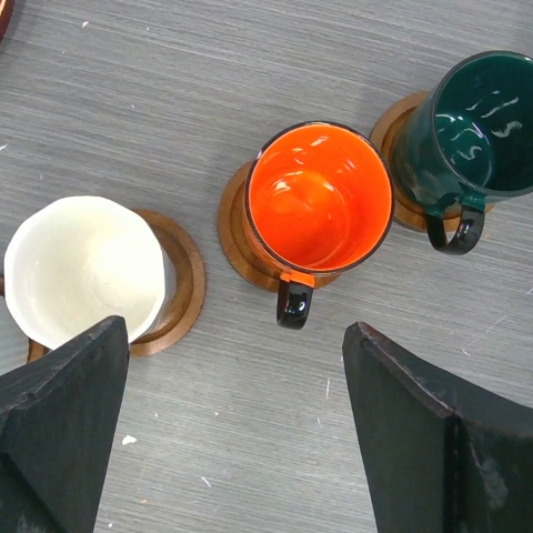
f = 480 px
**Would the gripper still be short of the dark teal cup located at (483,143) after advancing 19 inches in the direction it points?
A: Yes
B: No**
B

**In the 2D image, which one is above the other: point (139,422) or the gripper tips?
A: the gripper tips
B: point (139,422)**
A

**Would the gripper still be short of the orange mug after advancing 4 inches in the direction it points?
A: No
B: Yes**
B

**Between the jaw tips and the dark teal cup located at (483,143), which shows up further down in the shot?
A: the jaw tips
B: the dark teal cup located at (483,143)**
A

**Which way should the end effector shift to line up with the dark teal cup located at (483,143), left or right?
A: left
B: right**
B

